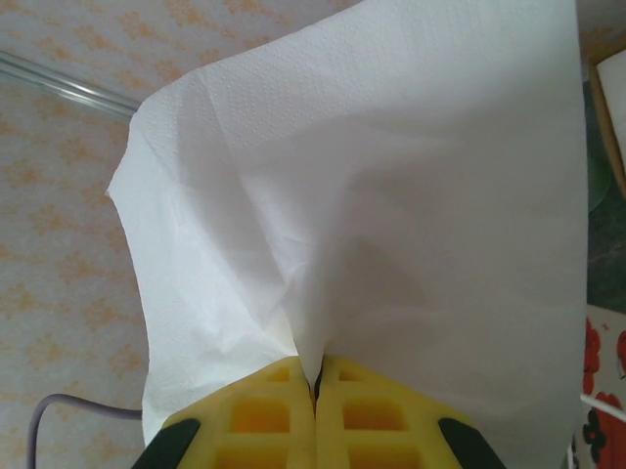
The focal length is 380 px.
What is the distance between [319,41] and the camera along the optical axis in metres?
0.124

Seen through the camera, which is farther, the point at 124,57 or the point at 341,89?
the point at 124,57

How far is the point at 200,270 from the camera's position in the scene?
131mm

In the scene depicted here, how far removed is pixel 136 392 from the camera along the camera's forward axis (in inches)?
25.42

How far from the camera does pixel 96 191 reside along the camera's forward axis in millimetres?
703

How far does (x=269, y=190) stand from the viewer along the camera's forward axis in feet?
0.421

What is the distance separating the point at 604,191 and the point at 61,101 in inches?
35.39

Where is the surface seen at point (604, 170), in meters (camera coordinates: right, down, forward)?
(0.359, -0.076, 0.472)

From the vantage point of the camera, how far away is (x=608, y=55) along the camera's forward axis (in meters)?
0.478

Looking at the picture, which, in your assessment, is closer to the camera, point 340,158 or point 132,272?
point 340,158

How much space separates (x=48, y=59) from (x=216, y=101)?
75.6cm

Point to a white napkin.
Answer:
(372,195)

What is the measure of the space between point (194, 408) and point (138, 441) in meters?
0.697

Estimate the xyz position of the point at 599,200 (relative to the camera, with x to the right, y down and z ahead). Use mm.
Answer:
(356, -39, 478)

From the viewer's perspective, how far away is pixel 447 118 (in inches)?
5.04

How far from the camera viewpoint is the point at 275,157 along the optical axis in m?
0.129

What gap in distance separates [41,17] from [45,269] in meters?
0.399

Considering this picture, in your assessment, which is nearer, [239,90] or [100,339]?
[239,90]
